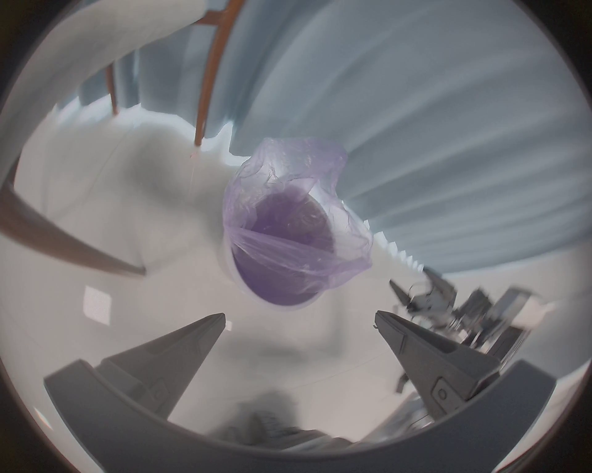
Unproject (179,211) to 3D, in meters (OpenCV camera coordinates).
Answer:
(-0.323, -0.070, 0.378)

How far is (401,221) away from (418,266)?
1.013 metres

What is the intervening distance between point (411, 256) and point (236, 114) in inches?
58.99

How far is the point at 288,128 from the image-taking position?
16.86 inches

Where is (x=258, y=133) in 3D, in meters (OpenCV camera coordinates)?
(-0.109, -0.296, 0.399)

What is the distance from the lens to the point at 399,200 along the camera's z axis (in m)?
0.533

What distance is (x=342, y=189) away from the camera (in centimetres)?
53.8

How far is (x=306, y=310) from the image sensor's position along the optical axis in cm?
54.7

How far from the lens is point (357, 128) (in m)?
0.300

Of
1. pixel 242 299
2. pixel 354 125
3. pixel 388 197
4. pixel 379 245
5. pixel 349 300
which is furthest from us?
pixel 379 245

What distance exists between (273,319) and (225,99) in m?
0.652

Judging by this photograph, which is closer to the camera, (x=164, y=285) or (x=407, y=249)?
(x=164, y=285)

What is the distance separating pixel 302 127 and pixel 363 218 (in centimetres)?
46.2

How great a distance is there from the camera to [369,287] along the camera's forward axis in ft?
2.622

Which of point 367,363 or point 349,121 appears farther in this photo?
point 367,363

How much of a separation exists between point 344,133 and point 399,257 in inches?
42.90

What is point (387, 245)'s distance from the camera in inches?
39.44

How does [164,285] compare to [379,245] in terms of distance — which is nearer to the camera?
[164,285]

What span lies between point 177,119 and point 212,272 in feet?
1.724

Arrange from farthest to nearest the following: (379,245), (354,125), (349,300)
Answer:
(379,245) > (349,300) > (354,125)

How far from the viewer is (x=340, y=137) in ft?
1.114

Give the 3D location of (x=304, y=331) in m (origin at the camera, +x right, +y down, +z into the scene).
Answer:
(0.027, 0.341, 0.525)

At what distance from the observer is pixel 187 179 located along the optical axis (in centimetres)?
40.0
